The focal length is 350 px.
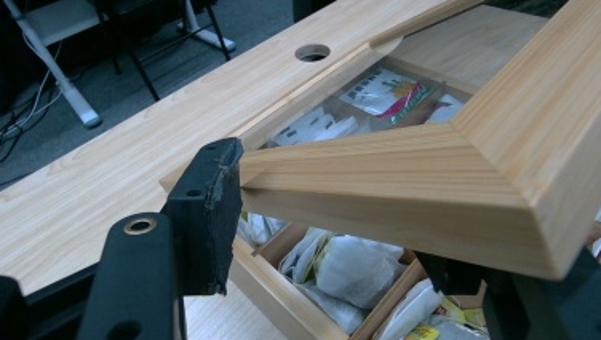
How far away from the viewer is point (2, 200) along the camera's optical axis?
348mm

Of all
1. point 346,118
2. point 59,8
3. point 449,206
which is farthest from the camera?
point 59,8

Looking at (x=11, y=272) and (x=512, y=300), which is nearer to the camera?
(x=512, y=300)

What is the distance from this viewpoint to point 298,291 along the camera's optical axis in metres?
0.179

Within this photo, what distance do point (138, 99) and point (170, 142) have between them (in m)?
1.423

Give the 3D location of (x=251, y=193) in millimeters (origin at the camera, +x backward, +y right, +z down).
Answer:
(-124, -17, 9)

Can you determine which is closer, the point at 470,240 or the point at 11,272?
the point at 470,240

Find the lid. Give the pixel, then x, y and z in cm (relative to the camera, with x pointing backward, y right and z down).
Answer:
(433,166), at (-7.4, 2.8, -0.1)

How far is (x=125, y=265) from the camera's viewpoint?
0.208ft

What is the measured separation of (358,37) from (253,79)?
0.172 meters

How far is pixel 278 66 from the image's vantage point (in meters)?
0.475

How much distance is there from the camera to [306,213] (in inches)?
3.93

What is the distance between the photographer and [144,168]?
36.0 centimetres

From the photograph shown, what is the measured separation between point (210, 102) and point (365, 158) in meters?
0.373

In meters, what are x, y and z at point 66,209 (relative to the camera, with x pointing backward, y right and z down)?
(-0.330, -0.228, 0.039)

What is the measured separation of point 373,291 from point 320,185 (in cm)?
12.6

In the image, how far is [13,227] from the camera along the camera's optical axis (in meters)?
0.321

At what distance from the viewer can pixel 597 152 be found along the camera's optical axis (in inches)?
2.56
